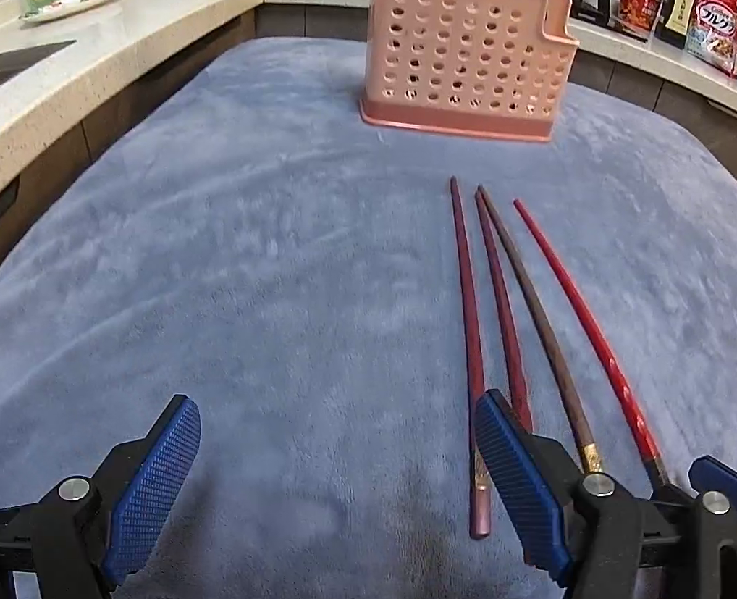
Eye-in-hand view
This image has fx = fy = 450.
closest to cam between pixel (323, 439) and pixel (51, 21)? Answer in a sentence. It's pixel (323, 439).
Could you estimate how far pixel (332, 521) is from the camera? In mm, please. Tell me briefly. 155 mm.
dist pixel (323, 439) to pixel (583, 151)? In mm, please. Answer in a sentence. That's roughly 373 mm.
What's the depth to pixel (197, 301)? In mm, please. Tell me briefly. About 215 mm.
